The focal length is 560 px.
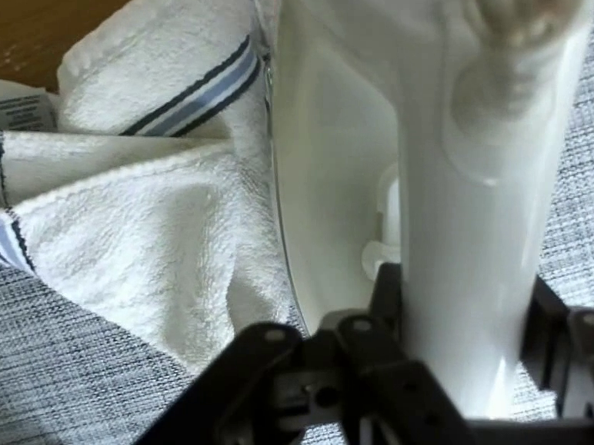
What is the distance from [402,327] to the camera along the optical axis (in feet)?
0.46

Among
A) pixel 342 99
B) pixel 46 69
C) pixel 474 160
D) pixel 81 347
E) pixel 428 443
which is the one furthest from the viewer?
pixel 81 347

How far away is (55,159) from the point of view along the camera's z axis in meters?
0.26

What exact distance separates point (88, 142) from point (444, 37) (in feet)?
0.59

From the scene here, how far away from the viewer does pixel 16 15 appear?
0.996 feet

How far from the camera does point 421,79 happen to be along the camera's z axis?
0.12m

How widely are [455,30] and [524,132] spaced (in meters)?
0.03

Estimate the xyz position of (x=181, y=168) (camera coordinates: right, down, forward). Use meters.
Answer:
(-0.049, -0.023, 0.248)

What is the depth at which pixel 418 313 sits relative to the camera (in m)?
0.14

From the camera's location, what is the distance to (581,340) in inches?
4.55

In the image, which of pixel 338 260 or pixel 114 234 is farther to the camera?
pixel 114 234

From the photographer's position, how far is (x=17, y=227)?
0.26 m

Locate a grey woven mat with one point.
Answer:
[47,348]

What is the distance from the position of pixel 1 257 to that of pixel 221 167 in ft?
0.37

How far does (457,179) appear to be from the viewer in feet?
0.40

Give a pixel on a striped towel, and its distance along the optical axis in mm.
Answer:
[125, 255], 266 mm

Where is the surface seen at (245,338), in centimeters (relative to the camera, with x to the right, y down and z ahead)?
(-1.1, 2.5, 12.1)

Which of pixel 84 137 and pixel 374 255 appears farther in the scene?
pixel 84 137

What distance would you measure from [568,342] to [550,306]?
0.01 metres
